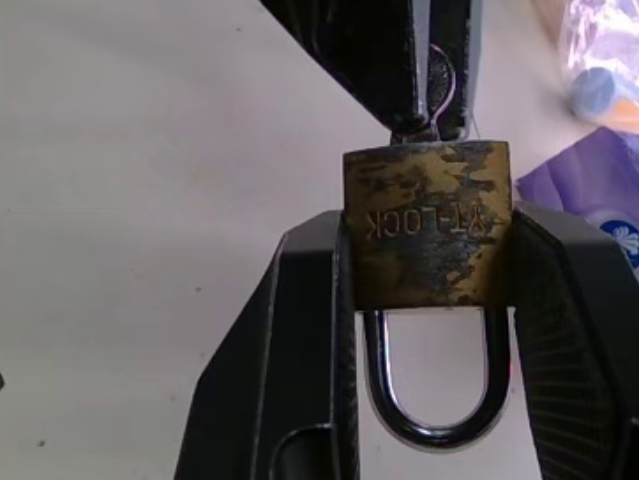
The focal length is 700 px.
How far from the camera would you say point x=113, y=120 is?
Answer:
The camera is separated from point x=113, y=120 by 23.5 centimeters.
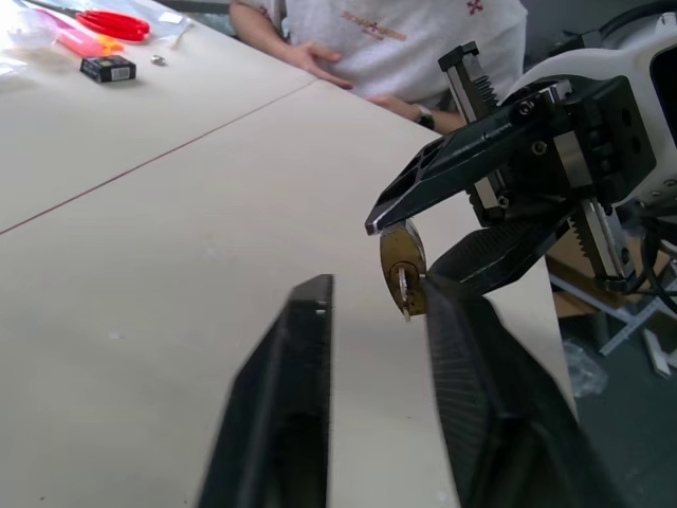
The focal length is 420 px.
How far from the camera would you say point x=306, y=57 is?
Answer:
The camera is separated from point x=306, y=57 by 76.2 centimeters.
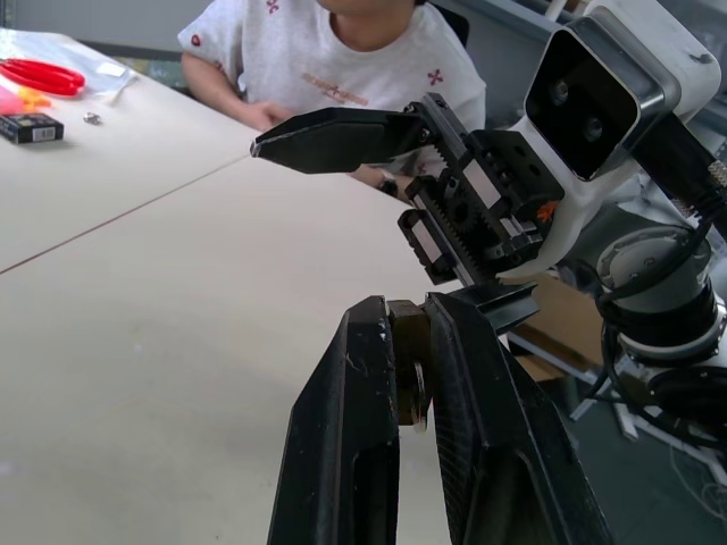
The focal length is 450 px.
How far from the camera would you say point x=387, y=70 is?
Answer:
The camera is separated from point x=387, y=70 by 78.4 centimeters.
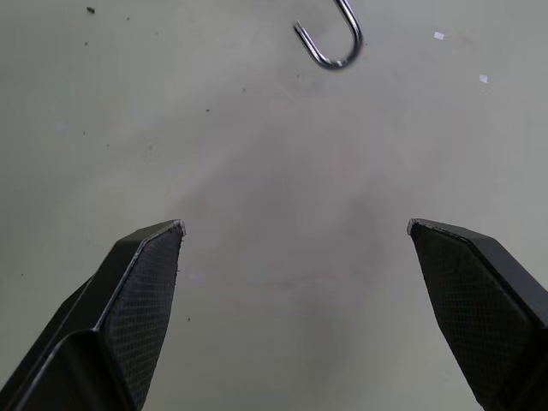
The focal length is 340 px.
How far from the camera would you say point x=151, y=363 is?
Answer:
The camera is separated from point x=151, y=363 by 7.2 centimeters.
